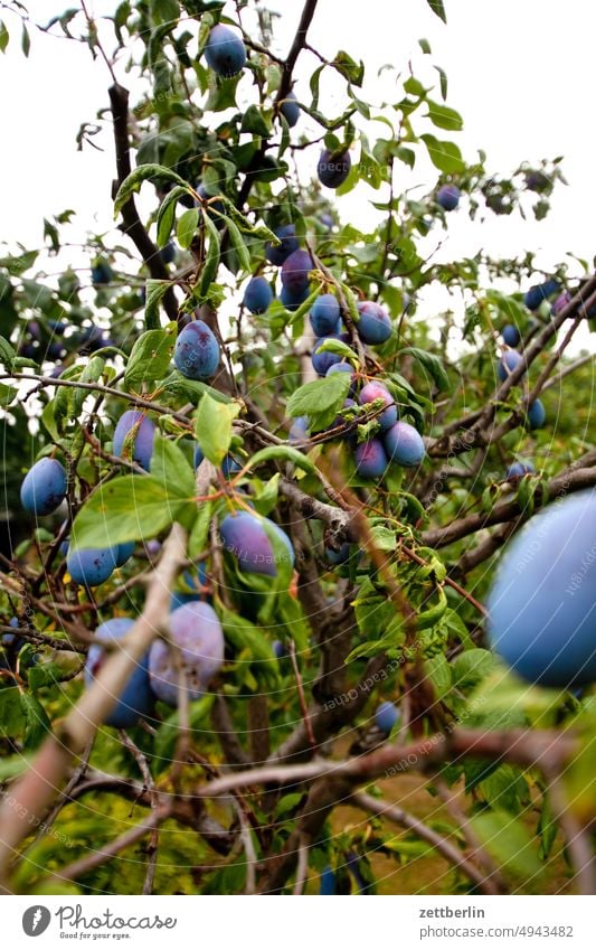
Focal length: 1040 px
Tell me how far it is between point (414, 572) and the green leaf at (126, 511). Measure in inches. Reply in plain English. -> 8.7 in or so.
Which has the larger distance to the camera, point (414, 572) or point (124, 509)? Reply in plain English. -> Point (414, 572).
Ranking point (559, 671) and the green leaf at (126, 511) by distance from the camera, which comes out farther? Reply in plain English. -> I'd go with the green leaf at (126, 511).
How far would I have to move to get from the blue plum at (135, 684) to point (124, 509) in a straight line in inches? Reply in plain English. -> Estimated: 2.9 in.
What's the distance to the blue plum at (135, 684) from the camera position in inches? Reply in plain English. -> Its depth is about 16.9 in.
